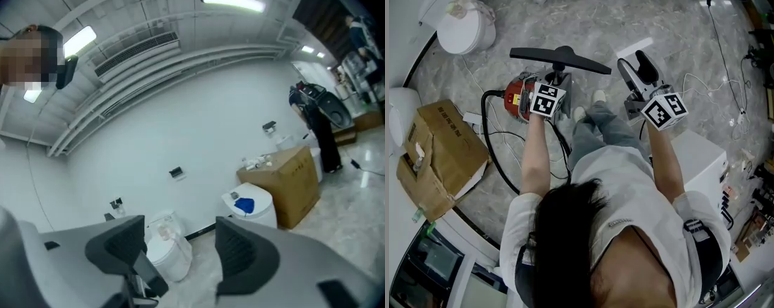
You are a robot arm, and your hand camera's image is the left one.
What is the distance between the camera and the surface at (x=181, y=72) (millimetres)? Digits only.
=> 1720
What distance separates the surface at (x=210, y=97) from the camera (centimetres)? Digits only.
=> 172.1
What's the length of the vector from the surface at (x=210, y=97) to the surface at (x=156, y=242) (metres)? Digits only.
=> 2.169
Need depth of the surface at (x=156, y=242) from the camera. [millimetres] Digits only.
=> 839
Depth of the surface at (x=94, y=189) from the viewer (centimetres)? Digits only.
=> 138.7
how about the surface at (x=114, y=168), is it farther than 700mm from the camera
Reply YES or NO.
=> YES
